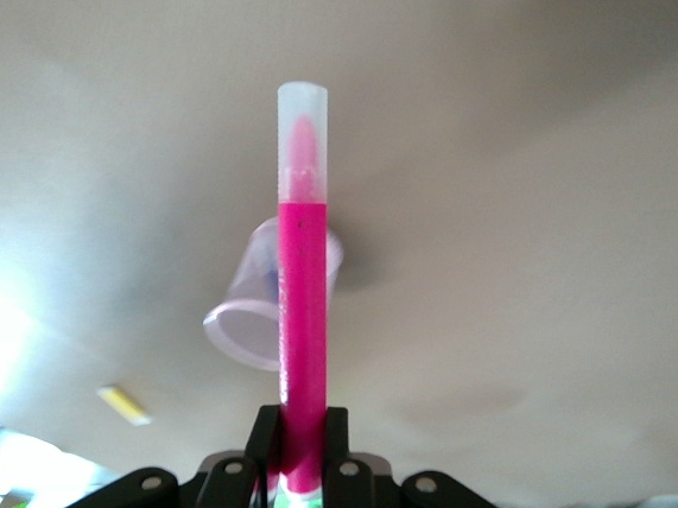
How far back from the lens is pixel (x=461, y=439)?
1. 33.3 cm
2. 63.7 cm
2. 63.7 cm
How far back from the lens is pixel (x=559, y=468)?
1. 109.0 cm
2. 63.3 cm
2. 63.3 cm
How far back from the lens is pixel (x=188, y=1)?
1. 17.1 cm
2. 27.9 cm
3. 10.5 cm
2. 27.9 cm
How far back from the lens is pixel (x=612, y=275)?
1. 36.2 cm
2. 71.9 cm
1. 36.2 cm
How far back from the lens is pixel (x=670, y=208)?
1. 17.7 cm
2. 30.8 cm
2. 30.8 cm
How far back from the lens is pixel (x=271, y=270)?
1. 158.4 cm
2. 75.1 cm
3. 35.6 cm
3. 35.6 cm
